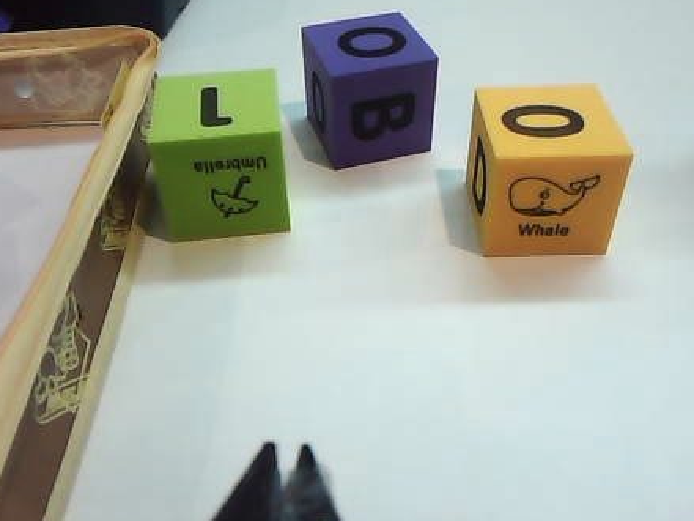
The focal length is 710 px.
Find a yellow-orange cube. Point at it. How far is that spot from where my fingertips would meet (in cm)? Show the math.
Where the fingertips would meet: at (285, 472), depth ~ 9.5 cm
Yellow-orange cube: at (546, 169), depth ~ 26.1 cm
Forward = object depth - fingertip depth = 26.1 - 9.5 = 16.6 cm
Right of the fingertips ~ 7.9 cm
Down from the fingertips ~ -4.4 cm
Distance = sqrt(forward**2 + right**2 + down**2) = sqrt(16.6**2 + 7.9**2 + (-4.4)**2) = 18.9 cm
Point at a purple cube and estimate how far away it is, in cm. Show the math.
Pixel: (372, 88)
Edge pixels: (363, 16), (382, 161)
Apparent span = sqrt((382 - 363)**2 + (161 - 16)**2) = 146 px
Actual span ~ 7.1 cm
Depth = focal length * actual span / apparent span = 710 * 7.1 / 146 = 34.5 cm
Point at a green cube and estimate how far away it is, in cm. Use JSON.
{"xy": [217, 155], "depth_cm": 27.4}
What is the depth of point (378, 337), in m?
0.26
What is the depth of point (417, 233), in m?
0.30
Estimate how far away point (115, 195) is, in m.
0.27
